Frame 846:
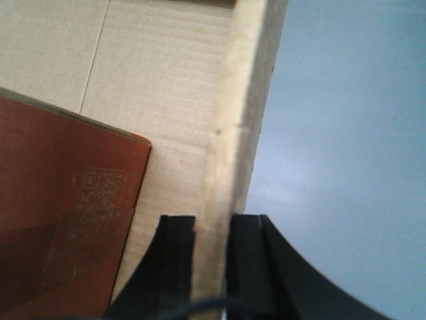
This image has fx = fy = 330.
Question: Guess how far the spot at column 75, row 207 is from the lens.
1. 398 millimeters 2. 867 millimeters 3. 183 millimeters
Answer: 3

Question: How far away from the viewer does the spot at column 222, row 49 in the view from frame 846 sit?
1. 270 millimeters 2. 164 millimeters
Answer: 1

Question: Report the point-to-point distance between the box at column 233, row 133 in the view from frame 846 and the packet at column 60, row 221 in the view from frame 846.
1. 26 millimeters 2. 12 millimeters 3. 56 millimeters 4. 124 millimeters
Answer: 4

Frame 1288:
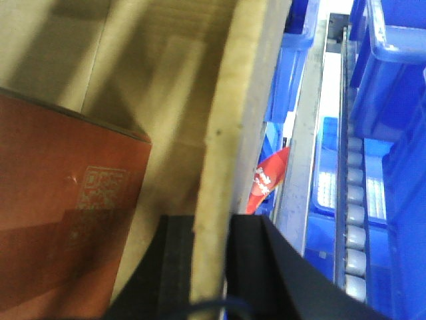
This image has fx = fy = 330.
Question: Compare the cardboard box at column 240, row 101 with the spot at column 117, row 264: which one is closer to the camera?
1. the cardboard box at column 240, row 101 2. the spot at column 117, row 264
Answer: 1

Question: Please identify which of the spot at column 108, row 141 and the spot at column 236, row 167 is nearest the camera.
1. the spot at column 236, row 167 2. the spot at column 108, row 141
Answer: 1

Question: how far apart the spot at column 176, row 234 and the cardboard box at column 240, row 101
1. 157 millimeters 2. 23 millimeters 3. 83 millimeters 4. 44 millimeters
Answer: 4

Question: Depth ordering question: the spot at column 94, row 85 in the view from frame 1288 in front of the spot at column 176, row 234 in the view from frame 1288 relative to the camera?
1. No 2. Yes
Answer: 1

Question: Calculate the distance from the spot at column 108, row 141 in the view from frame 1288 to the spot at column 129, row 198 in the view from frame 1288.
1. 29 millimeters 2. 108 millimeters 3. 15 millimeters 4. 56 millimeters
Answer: 4

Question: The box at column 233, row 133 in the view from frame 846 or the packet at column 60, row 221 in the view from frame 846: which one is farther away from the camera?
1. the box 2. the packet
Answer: 2

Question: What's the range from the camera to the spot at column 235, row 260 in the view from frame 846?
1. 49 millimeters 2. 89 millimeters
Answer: 2

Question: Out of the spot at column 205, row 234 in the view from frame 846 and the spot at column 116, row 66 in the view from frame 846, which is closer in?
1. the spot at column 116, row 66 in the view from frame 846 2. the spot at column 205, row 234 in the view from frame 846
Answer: 2

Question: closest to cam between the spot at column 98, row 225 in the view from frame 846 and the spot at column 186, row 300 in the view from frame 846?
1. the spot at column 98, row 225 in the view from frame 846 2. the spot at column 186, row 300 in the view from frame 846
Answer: 2

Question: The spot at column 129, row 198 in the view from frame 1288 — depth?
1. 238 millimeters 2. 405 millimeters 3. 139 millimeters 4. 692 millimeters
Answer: 1

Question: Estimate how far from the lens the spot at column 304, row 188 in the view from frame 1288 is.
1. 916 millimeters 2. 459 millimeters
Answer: 2

